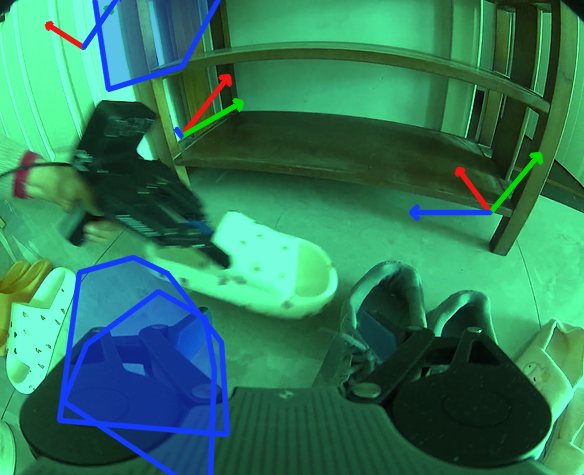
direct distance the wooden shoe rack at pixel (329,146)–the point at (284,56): 206mm.
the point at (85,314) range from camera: 344mm.
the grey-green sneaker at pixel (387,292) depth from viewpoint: 278mm.
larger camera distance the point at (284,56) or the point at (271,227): The point at (271,227).
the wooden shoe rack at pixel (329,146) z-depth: 474mm.
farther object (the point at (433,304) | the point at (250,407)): The point at (433,304).
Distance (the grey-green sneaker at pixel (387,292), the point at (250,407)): 253mm.
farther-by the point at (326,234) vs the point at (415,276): 183mm.
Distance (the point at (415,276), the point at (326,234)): 205mm.
